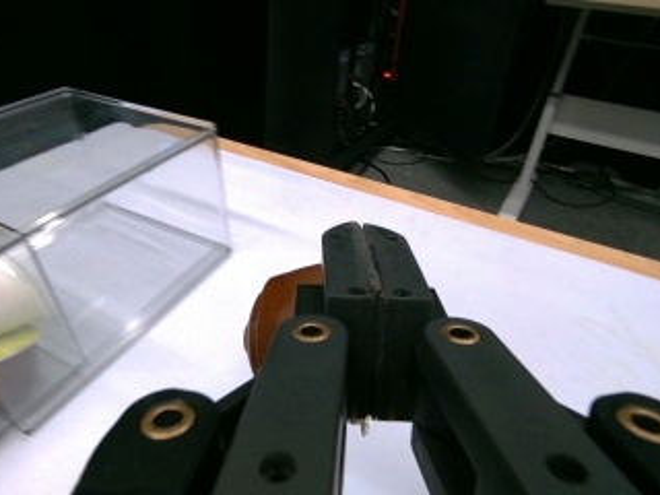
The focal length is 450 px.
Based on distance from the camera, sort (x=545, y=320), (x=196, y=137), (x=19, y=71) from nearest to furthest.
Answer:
(x=196, y=137) < (x=545, y=320) < (x=19, y=71)

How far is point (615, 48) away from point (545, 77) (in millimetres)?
230

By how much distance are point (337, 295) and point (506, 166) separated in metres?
2.056

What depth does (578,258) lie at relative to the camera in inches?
15.22

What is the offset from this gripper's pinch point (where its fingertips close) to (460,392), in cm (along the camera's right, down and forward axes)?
(1.1, 1.4, -5.0)

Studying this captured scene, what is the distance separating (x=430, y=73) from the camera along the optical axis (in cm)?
178.5

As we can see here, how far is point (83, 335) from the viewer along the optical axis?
259mm

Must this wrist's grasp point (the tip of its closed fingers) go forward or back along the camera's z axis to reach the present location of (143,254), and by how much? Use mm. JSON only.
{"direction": "forward", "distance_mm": 169}

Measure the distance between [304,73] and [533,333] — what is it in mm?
1310

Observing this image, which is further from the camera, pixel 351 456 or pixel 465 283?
pixel 465 283

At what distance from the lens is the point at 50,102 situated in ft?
1.133

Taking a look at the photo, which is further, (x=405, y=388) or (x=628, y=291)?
(x=628, y=291)

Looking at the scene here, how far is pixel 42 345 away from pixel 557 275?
0.365m

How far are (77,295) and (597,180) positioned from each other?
7.017ft

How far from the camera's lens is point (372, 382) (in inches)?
3.40

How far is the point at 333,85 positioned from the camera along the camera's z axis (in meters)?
1.486

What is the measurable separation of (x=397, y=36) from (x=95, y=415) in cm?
193.1

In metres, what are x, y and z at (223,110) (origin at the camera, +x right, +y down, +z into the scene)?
(-0.377, -0.487, 1.583)

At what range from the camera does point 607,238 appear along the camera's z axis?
1.601 metres

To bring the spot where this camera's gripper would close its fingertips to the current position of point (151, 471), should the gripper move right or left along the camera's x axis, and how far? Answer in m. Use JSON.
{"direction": "left", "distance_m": 0.027}

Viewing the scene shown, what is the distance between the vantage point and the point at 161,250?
11.71 inches

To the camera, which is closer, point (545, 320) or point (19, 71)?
point (545, 320)

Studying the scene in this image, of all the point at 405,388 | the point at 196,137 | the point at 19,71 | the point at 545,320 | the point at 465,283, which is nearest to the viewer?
the point at 405,388

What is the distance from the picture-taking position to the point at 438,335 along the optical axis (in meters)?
0.076

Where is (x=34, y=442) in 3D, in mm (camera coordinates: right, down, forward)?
(-161, 106, 240)

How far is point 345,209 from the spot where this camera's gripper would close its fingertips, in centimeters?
32.2

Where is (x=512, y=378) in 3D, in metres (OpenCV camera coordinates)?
(0.027, 0.019, 0.065)
